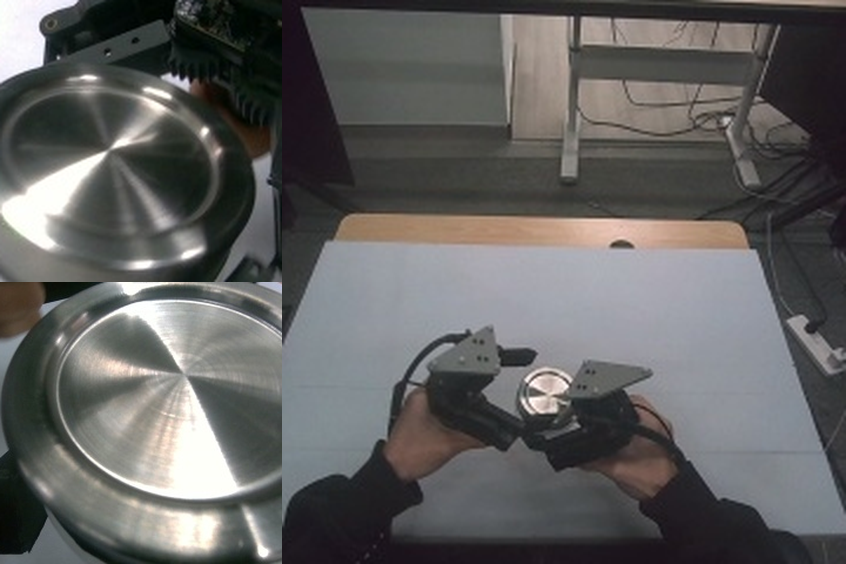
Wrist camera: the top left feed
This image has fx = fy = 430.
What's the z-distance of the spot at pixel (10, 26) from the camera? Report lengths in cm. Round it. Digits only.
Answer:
39
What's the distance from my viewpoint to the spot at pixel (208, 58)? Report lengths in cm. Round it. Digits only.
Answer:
15
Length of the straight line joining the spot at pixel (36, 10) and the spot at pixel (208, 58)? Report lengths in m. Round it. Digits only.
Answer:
0.31
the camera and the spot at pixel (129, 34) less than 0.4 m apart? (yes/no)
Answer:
Yes
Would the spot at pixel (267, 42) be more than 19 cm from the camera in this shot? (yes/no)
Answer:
No
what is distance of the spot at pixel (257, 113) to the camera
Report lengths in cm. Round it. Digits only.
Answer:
14
